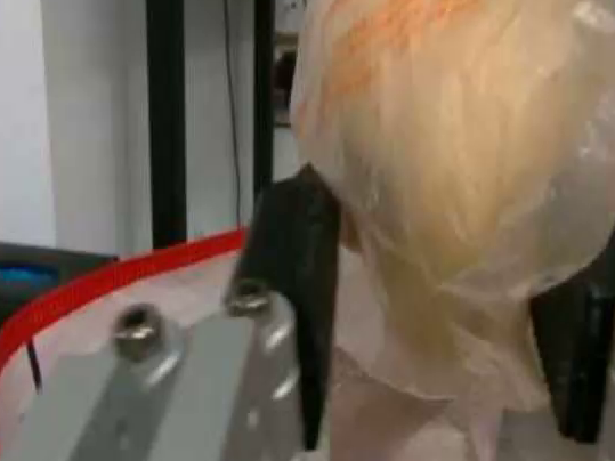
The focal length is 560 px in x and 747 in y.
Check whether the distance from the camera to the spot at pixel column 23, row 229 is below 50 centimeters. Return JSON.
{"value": false}
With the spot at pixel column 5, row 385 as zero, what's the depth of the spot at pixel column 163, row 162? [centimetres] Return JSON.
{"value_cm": 68.0}
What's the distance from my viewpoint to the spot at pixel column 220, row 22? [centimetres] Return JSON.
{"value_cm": 119.0}
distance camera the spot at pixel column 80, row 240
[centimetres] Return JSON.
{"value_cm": 86.0}
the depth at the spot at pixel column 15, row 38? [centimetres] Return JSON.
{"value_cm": 74.4}
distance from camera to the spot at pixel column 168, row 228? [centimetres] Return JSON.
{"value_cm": 91.0}
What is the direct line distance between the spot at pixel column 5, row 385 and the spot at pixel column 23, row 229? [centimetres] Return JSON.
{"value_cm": 65.8}
